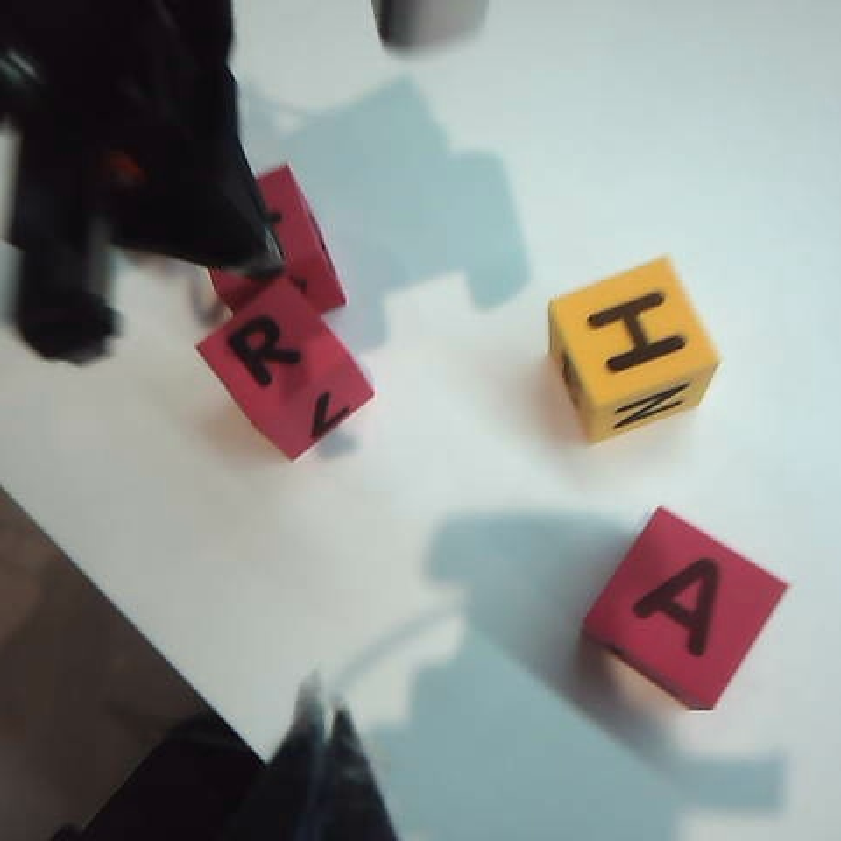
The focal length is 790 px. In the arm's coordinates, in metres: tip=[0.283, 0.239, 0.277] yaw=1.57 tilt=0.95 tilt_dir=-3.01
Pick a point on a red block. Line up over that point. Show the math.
Red block: at (684, 605)
Going straight down, the gripper lands at: (490, 742)
Gap right in the picture ≈ 0.073 m
Gap up in the picture ≈ 0.046 m
Picture right, in the arm's axes = (cos(yaw), sin(yaw)) = (cos(1.57), sin(1.57)) = (0.001, 1.000)
Picture up, in the arm's axes = (-sin(yaw), cos(yaw)) = (-1.000, 0.001)
Move = gap right × picture right + gap up × picture up = 0.073 × (0.001, 1.000) + 0.046 × (-1.000, 0.001) = (-0.046, 0.073) m
Target = tip + move = (0.283, 0.239) + (-0.046, 0.073) = (0.237, 0.312) m
Length of the move = √((-0.046)² + 0.073²) = 0.086 m
Lined up to begin with (within 0.02 m)? 0.086 ≥ 0.02, so no
